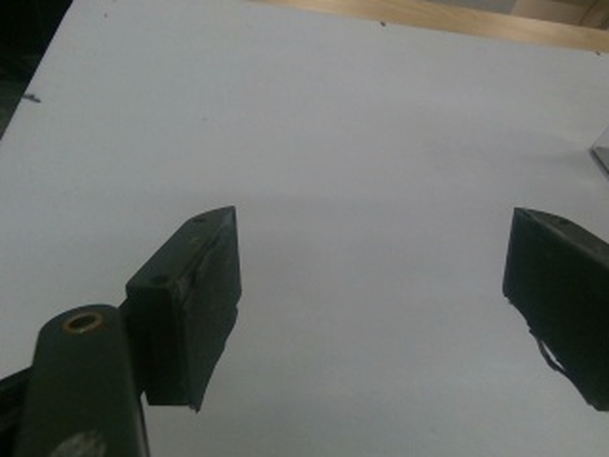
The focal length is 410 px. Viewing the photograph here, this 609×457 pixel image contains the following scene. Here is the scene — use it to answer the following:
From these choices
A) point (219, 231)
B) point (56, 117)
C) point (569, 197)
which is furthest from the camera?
point (569, 197)

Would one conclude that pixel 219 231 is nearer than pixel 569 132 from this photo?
Yes

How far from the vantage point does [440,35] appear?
31.1cm

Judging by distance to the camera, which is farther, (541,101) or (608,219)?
(541,101)

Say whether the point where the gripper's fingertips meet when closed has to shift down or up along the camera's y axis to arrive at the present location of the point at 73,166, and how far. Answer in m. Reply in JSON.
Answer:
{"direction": "up", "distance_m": 0.028}

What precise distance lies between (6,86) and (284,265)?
1.307 meters

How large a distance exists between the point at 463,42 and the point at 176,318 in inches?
12.71

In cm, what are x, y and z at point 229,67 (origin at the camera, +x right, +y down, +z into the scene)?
(-4.3, -9.2, 24.0)

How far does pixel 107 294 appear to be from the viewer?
14.9 cm

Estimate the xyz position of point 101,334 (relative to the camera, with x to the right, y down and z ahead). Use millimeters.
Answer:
(-31, 16, 65)

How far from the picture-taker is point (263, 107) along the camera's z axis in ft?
0.732

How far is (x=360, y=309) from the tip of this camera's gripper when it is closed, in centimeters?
5.7

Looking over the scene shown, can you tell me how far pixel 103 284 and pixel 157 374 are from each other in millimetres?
92

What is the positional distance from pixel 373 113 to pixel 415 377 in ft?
0.493

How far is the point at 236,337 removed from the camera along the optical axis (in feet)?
0.478

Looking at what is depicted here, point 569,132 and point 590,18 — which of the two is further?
point 590,18

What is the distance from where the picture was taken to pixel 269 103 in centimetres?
22.6

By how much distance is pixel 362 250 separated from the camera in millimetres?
177

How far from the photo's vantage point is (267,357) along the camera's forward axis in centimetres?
14.3

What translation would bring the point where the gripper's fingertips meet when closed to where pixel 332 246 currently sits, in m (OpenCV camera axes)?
(-0.005, 0.006, 0.065)

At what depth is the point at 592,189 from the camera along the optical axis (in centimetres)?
22.7

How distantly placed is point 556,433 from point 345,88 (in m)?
0.200

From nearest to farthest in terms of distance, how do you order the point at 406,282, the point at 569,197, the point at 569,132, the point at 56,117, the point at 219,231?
the point at 219,231 → the point at 406,282 → the point at 56,117 → the point at 569,197 → the point at 569,132

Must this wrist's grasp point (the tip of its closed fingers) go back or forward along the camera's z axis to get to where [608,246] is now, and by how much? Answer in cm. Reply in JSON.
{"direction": "back", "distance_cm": 3.3}

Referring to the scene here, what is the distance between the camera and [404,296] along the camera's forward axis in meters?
0.166

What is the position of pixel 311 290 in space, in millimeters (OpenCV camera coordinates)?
(3, 24, 161)

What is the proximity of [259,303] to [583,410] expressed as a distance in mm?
127
